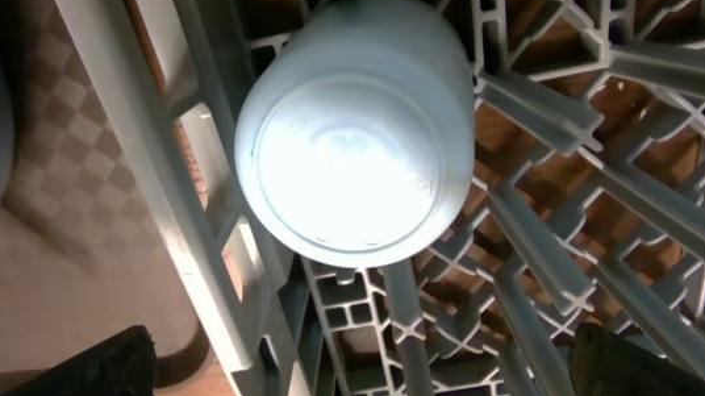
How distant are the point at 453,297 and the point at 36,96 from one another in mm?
229

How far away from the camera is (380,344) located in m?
0.237

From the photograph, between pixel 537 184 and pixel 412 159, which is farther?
pixel 537 184

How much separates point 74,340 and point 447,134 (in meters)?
0.264

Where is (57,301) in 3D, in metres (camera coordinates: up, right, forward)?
(-0.059, -0.167, 0.239)

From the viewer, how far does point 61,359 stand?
10.15 inches

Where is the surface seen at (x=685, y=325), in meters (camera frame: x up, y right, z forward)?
(-0.051, 0.134, 0.169)

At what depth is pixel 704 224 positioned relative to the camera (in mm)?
141

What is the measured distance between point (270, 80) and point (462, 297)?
18.6 centimetres

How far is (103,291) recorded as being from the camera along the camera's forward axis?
0.236 metres

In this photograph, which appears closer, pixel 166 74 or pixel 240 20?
pixel 166 74

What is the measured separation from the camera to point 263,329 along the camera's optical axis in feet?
0.485

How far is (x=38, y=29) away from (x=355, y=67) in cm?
16.6

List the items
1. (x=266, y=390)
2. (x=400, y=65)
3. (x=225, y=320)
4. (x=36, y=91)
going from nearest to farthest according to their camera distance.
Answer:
(x=400, y=65), (x=225, y=320), (x=266, y=390), (x=36, y=91)

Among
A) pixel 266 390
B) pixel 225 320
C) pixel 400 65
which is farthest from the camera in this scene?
pixel 266 390

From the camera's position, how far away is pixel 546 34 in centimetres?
17.6

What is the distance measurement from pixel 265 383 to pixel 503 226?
114 mm

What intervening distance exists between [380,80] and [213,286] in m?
0.072

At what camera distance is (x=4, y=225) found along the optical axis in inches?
8.58

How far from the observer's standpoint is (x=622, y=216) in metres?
0.217

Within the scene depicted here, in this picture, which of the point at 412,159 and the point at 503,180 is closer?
the point at 412,159

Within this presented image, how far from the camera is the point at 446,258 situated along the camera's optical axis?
20.3 cm

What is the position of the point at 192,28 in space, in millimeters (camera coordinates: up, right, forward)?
(50, -47, 126)
